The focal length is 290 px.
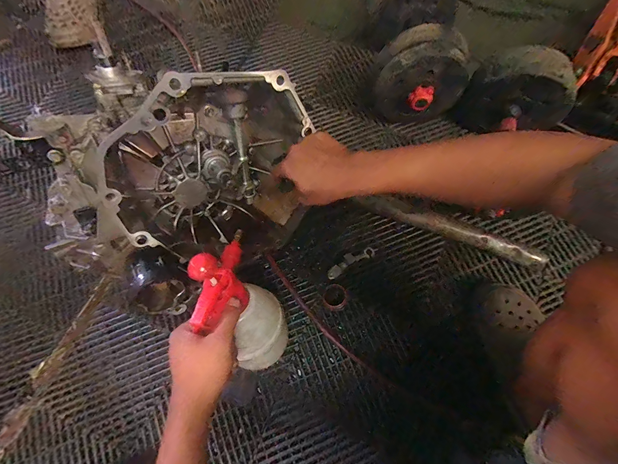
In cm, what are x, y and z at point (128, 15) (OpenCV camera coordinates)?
(-47.9, -57.4, 77.2)

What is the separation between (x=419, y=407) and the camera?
50.3 cm

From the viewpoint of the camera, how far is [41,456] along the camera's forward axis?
1.654ft

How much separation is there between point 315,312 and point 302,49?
2.121 ft

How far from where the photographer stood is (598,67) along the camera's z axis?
20.72 inches

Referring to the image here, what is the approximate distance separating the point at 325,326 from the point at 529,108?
58.3 centimetres

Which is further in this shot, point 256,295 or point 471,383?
point 471,383

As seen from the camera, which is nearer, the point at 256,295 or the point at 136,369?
the point at 256,295

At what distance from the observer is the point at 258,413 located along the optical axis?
0.524m

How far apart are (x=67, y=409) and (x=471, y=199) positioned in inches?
29.16

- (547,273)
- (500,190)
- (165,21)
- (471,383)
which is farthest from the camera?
(165,21)

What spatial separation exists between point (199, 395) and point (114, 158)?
1.026ft

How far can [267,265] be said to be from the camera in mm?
576

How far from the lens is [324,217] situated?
24.06 inches

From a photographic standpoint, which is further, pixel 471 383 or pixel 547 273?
pixel 547 273

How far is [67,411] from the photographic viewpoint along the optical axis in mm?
522

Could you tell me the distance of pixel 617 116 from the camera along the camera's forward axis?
1.863 feet

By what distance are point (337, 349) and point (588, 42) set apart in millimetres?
837

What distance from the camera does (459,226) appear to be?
22.67 inches

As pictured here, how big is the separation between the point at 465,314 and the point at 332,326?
25.3 centimetres

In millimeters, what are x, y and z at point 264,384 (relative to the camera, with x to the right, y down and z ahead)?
(-81, 282, 536)

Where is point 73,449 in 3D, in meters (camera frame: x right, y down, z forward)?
(-0.411, 0.379, 0.508)

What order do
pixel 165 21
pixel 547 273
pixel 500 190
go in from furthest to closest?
pixel 165 21 → pixel 547 273 → pixel 500 190
